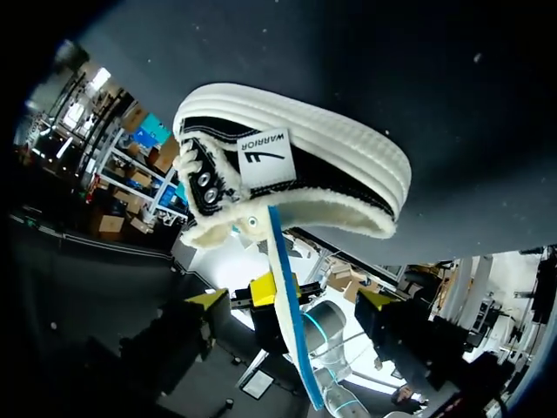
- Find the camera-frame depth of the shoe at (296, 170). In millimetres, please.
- 106 mm
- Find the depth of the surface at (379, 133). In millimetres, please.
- 95 mm
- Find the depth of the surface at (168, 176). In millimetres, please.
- 2405 mm
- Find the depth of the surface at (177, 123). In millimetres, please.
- 148 mm
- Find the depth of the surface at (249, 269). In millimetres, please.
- 3467 mm
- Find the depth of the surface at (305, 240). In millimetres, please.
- 1471 mm
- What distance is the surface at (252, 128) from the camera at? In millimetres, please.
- 110 mm
